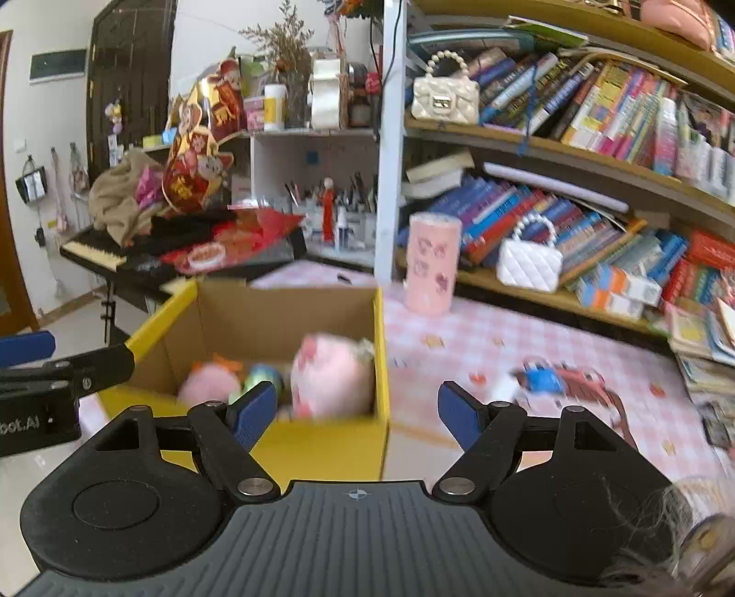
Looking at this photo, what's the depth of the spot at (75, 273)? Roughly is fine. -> 188 cm
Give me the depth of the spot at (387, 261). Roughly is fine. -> 70 cm
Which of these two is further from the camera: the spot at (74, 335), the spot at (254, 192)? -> the spot at (74, 335)
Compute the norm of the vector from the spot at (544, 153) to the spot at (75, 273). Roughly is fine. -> 276 cm
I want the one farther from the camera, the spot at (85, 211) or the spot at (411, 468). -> the spot at (85, 211)
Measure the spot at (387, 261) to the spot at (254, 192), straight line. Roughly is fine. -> 44 cm
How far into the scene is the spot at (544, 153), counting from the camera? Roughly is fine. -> 57 cm
